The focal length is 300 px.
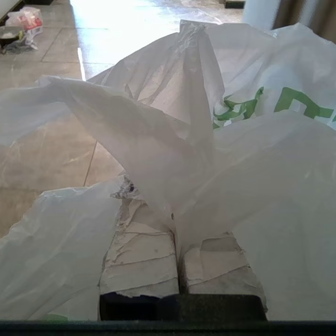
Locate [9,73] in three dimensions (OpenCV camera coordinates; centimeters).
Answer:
(-77.5, -46.1, 140.1)

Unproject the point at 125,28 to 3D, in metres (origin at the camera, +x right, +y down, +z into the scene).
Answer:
(-0.259, -0.838, 1.792)

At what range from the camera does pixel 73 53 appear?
1.562 metres

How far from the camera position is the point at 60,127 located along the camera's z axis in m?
1.147

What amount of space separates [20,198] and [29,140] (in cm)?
27.4

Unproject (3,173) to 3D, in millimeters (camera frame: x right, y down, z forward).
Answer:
(-559, 19, 972)

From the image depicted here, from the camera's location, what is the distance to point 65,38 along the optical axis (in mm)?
1682

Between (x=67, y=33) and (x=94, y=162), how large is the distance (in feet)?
3.604

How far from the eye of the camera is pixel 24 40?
1.547 meters

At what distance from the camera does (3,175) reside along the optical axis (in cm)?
96.6

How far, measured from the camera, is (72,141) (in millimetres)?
1099

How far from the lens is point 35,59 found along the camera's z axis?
59.45 inches

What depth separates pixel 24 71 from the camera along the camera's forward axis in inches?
56.17

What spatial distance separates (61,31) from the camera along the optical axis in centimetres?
173.9
